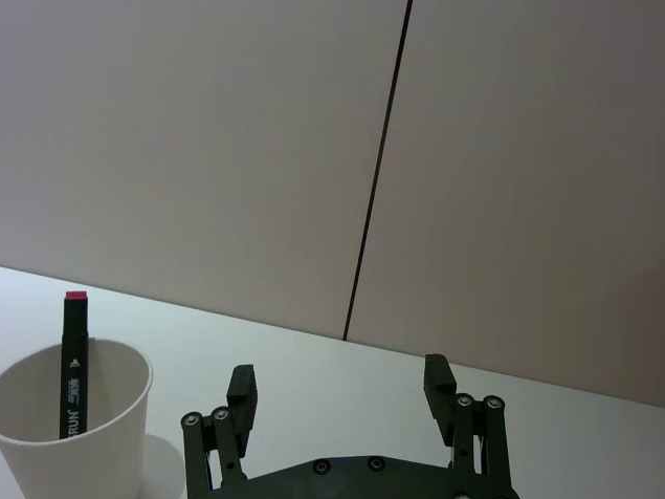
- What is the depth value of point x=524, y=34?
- Somewhere near 13.3 inches.
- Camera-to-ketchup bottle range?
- I can't answer that: there isn't a ketchup bottle in the photo.
